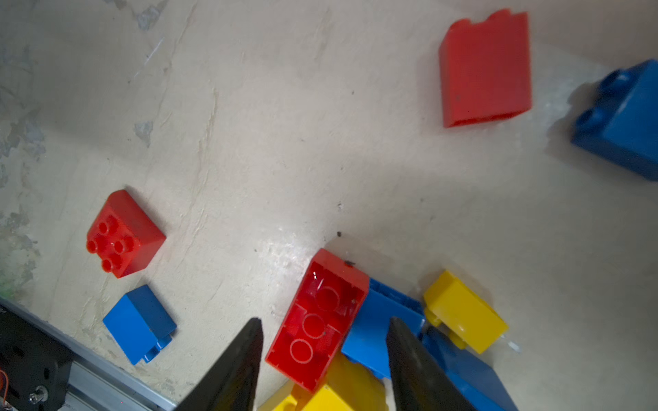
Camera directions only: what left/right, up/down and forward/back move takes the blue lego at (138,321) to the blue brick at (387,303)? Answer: right by 160 mm, up by 28 mm, back by 39 mm
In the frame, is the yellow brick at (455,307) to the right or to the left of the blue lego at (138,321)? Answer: right
